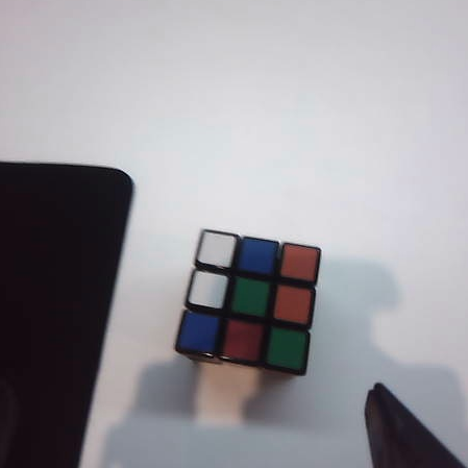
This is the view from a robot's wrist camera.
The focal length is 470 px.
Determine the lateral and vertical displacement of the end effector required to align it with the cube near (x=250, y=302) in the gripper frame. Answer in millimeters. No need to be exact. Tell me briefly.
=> It's 13 mm to the right and 59 mm down.
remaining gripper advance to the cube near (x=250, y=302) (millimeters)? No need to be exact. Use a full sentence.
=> The fingertips would come level with the cube near (x=250, y=302) after a forward move of 95 mm.
